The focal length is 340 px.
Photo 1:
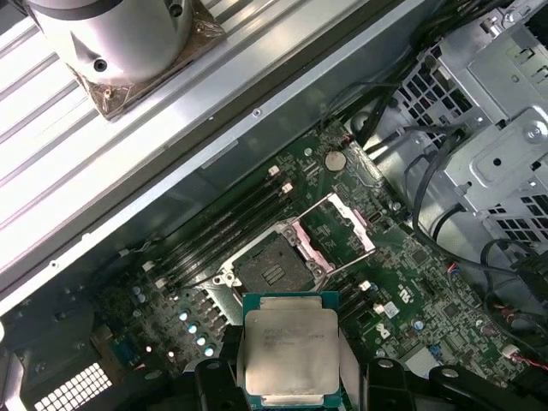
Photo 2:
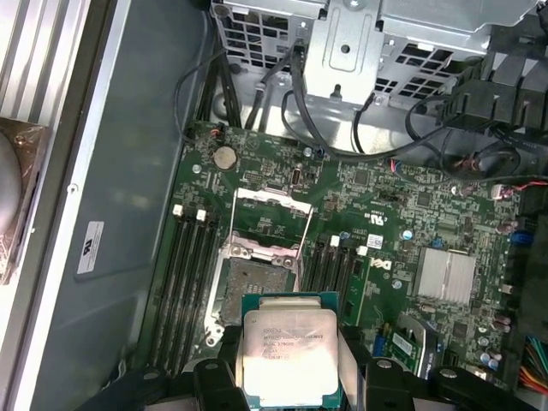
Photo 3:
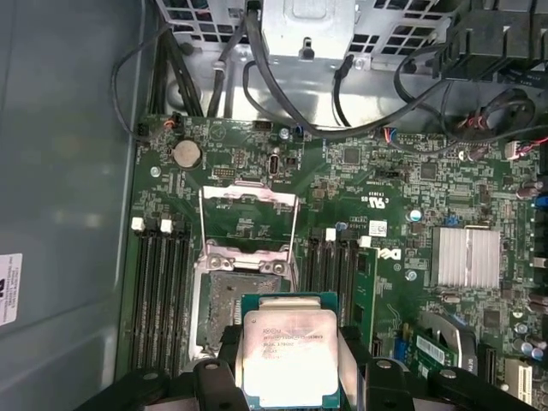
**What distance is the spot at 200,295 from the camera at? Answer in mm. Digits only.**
247

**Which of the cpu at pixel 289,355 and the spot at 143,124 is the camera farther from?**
spot at 143,124

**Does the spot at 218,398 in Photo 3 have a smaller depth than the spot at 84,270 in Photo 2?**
yes

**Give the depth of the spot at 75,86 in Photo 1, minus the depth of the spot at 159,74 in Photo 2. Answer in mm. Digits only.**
143

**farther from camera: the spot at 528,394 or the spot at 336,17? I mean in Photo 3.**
spot at 528,394

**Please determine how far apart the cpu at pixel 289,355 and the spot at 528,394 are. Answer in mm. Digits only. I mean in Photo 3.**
198

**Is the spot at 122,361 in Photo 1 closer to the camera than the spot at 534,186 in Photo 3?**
no

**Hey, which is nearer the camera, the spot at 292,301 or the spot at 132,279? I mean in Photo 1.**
spot at 292,301

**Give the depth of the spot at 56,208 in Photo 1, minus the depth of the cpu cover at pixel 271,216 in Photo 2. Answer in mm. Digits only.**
57

